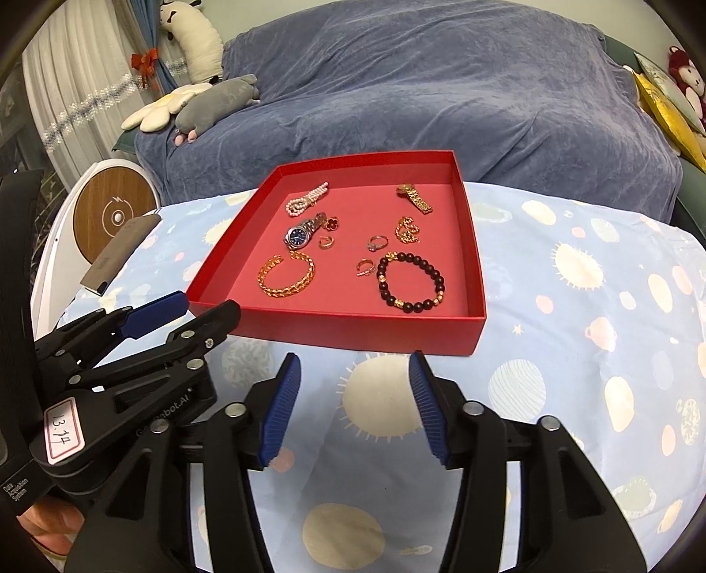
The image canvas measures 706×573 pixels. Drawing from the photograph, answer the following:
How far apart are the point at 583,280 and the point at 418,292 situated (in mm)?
174

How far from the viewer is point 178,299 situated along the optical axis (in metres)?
0.163

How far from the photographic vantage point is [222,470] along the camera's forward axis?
0.050 metres

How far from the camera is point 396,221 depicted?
0.956ft

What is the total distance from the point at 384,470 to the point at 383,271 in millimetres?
162

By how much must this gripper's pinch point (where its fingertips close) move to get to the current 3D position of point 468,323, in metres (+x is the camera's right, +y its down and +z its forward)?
(0.065, -0.015, 0.017)

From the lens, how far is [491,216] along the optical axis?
0.271 m

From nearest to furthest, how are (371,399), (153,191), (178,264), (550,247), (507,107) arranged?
(371,399) → (550,247) → (178,264) → (507,107) → (153,191)

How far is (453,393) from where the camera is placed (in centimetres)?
8.5

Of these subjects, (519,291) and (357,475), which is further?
(519,291)

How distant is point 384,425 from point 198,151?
3.657 feet

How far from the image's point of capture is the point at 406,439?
0.508ft

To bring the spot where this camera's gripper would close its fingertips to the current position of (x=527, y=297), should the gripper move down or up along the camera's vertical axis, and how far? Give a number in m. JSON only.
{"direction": "up", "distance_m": 0.027}

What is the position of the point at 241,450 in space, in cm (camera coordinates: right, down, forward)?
(-3.1, 4.5, 6.0)

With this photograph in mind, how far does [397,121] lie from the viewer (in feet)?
2.095

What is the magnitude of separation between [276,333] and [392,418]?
10.9 cm

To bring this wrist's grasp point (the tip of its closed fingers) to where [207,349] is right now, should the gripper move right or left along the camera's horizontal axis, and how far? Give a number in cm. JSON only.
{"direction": "left", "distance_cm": 7.2}

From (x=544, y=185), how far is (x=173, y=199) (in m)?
1.423

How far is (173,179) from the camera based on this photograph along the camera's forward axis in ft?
3.051

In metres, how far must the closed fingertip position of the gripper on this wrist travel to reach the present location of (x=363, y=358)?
0.072

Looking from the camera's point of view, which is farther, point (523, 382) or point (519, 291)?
point (519, 291)

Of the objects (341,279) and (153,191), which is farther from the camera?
(153,191)

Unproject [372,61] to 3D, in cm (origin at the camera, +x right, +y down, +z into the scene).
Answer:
(7.4, -88.5, 79.6)

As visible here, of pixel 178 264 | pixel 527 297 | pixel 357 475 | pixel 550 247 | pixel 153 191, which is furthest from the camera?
pixel 153 191

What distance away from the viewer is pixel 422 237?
267mm

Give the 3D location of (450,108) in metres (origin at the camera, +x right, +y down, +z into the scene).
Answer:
(0.264, -0.484, 0.588)

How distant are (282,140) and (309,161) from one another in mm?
535
